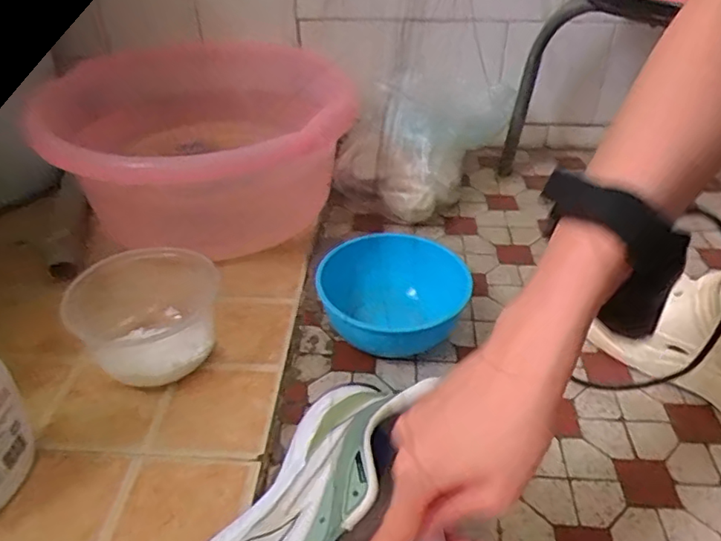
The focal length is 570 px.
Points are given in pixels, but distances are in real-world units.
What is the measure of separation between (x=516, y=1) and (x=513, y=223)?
353 mm

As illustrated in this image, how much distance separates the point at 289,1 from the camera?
0.925 meters

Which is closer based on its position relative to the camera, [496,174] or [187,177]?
[187,177]

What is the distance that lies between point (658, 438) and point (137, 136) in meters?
0.706

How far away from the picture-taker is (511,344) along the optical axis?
0.284 m

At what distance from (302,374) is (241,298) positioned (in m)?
0.128

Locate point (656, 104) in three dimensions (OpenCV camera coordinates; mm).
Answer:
(154, -87, 296)

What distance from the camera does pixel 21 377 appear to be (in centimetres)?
52.1

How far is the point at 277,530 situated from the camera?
334mm

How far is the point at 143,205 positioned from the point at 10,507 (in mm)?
282

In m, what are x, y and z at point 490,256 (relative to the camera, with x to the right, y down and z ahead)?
(0.162, -0.018, 0.703)

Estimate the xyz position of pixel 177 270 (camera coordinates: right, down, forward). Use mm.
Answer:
(-194, 0, 600)

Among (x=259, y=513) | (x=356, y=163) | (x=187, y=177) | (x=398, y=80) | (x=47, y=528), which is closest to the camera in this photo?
(x=259, y=513)

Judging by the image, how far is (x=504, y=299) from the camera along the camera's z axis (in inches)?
25.14

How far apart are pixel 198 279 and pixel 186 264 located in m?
0.030

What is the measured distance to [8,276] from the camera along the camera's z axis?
2.095ft

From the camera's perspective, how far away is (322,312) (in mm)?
620

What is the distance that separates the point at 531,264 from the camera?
685mm

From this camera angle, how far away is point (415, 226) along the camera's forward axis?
744 mm

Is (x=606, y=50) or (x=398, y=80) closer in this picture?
(x=398, y=80)

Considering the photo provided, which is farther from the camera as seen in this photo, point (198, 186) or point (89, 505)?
point (198, 186)

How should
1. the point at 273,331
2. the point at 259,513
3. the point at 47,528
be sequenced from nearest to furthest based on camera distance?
the point at 259,513
the point at 47,528
the point at 273,331

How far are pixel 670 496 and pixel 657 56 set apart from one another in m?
0.335
